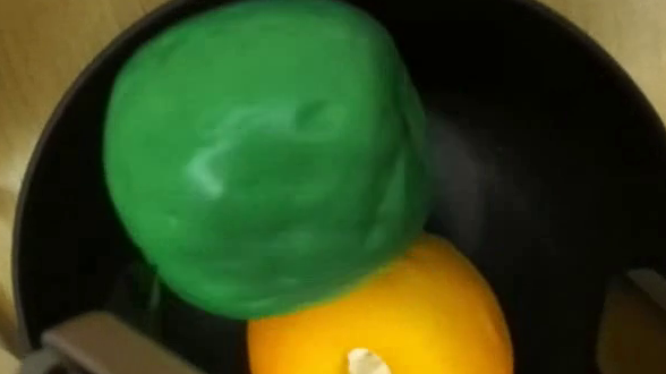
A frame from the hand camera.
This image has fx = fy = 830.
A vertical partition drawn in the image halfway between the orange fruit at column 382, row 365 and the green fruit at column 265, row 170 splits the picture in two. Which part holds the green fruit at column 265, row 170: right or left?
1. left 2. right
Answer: 1.
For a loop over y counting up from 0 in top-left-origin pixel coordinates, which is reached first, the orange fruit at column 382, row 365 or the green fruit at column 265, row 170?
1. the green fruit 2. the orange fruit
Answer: 1.
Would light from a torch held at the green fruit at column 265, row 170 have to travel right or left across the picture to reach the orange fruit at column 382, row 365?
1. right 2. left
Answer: 1.
